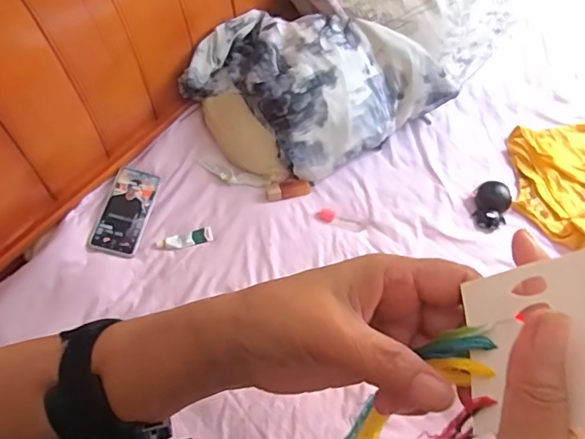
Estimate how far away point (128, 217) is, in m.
0.934
